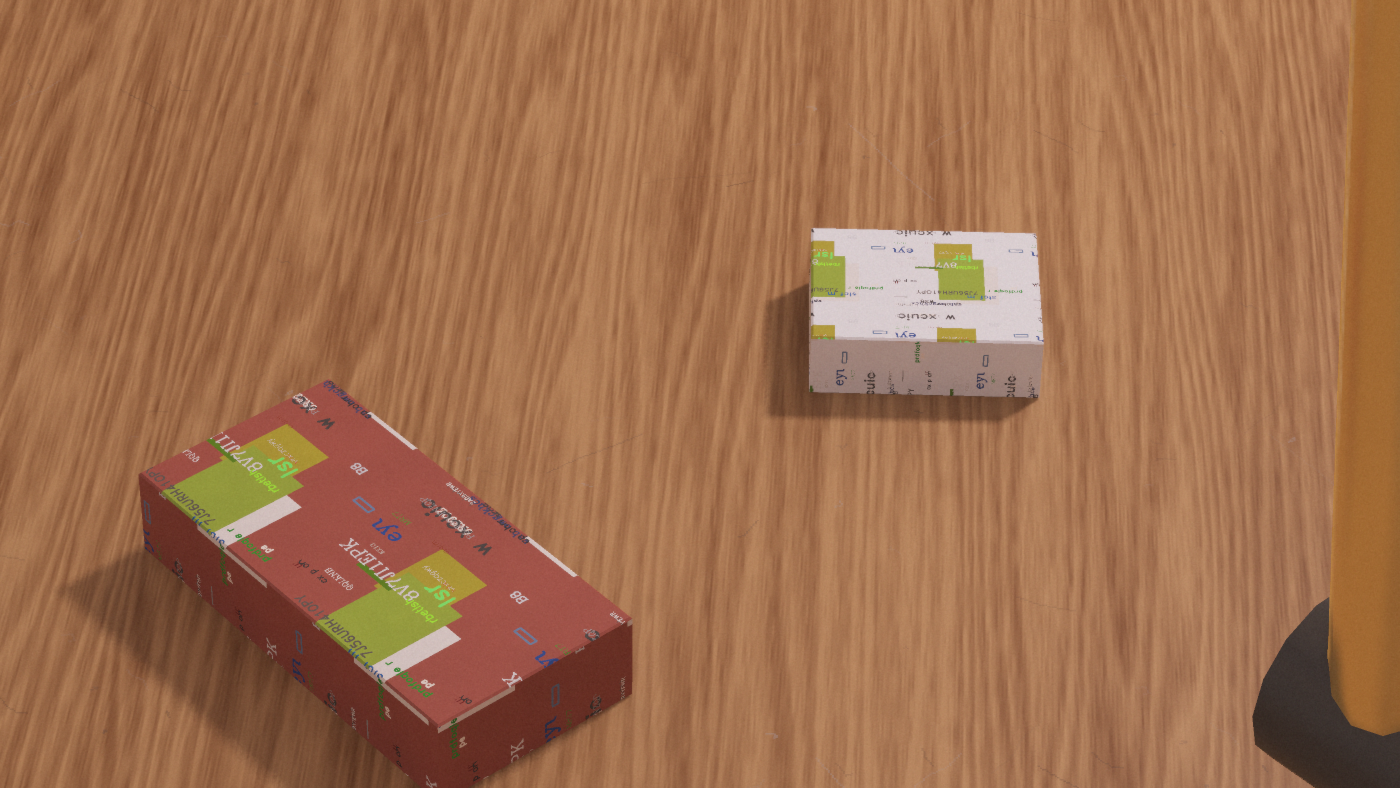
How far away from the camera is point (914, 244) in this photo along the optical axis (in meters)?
1.70

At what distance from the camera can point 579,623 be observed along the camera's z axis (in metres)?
1.50

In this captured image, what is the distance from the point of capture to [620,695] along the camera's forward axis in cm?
152.4

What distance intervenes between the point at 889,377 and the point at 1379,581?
47.1cm

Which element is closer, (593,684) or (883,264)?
(593,684)

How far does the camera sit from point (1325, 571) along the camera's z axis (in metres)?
1.59

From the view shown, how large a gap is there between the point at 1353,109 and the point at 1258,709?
0.788 feet

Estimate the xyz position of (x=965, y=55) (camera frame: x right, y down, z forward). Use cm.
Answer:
(11.5, -14.7, 184.9)

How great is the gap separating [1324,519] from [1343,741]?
14.18 inches

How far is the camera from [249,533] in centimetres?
153.8

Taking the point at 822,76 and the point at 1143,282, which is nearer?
the point at 1143,282

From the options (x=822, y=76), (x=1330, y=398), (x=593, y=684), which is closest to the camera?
(x=593, y=684)

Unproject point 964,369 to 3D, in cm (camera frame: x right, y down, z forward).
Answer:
(10.3, -0.9, 165.6)

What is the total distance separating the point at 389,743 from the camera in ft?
4.90

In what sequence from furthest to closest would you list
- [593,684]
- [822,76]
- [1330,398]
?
[822,76]
[1330,398]
[593,684]

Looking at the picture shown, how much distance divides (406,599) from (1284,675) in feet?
1.21

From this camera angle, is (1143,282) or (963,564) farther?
(1143,282)

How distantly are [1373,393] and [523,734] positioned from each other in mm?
432

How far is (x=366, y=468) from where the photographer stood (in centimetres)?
156.7

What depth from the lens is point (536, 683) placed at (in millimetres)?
1487

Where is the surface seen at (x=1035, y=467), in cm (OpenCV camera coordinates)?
(12.8, 2.8, 163.2)

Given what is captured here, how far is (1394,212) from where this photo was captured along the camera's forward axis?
111.4cm

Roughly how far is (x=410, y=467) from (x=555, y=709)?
120 millimetres
